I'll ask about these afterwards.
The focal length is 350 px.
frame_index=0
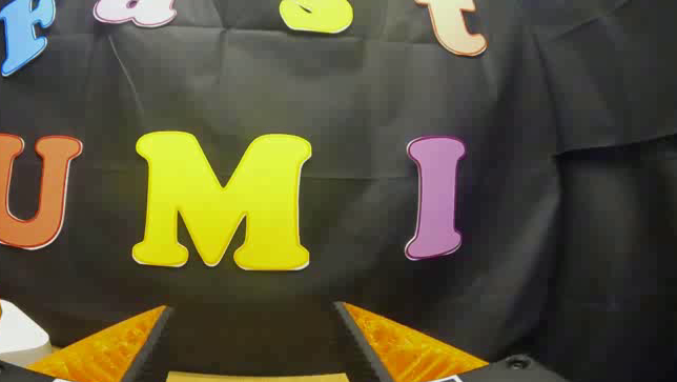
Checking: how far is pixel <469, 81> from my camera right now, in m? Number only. 0.827
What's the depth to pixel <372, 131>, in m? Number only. 0.730
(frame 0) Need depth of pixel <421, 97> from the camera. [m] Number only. 0.781
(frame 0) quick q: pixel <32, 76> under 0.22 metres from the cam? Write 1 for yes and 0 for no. 0
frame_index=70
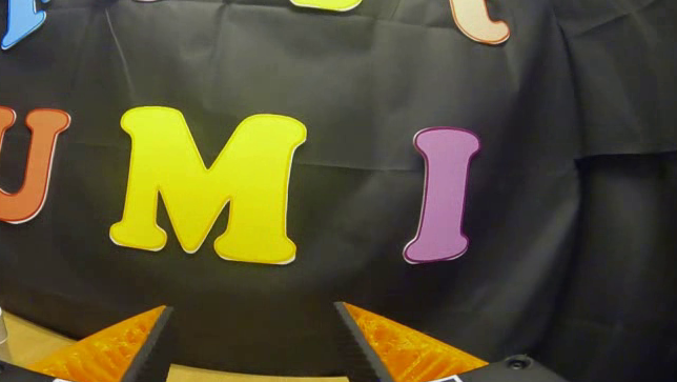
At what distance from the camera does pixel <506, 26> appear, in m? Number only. 0.771
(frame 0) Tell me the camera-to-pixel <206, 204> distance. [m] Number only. 0.612
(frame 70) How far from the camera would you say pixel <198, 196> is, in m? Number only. 0.562
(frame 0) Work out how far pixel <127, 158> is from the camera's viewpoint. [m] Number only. 0.582
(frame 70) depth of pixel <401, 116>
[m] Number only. 0.663
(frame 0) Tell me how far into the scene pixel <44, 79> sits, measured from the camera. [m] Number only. 0.514
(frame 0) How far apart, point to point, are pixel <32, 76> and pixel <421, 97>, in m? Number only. 0.969
